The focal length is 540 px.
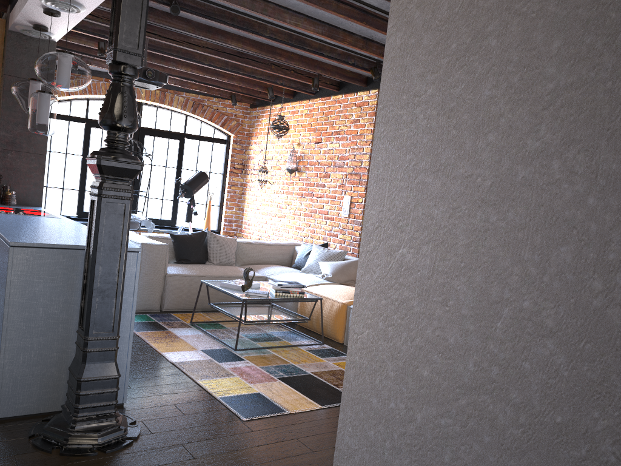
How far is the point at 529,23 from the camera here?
0.63 metres

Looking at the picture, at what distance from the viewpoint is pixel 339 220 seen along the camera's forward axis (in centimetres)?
658

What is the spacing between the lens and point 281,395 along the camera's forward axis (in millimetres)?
3246

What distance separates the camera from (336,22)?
4.57 m

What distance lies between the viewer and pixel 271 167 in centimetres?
793

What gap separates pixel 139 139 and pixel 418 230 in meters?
8.20

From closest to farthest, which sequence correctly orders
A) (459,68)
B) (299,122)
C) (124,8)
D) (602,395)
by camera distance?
(602,395)
(459,68)
(124,8)
(299,122)

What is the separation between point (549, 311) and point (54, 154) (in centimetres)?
4607

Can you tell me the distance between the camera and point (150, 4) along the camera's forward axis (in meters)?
4.67

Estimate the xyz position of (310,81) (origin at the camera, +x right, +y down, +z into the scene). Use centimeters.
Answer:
(0, -185, 640)

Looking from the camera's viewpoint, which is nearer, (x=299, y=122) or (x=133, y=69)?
(x=133, y=69)

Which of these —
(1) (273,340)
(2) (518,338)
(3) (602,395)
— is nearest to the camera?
(3) (602,395)

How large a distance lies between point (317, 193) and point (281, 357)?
3.32 meters

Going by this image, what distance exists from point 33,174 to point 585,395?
546 centimetres

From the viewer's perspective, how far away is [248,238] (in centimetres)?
836

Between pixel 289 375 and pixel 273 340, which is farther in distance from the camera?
pixel 273 340

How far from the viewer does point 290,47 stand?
16.5ft

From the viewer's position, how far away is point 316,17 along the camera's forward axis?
4509 millimetres

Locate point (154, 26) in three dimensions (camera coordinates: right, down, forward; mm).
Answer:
(-1529, -2056, 5265)

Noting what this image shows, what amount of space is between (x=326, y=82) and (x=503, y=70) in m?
6.12

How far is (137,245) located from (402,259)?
4.56 metres

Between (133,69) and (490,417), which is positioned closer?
(490,417)

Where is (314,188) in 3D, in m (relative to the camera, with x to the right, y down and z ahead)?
(0.05, -0.63, 7.04)
